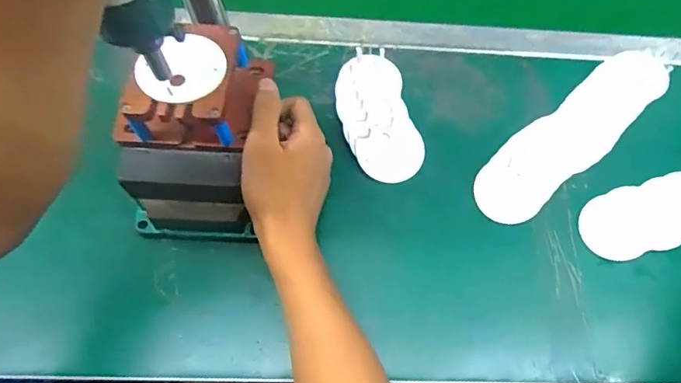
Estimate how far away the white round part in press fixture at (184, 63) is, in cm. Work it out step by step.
Endpoints: (133, 68), (227, 68)
True size ≈ 6.9 cm
Size in pixels = 227 − 133 = 94 px
Focal length ≈ 480 px
Depth = focal length × true size / size in pixels = 480 × 6.9 / 94 = 35.2 cm
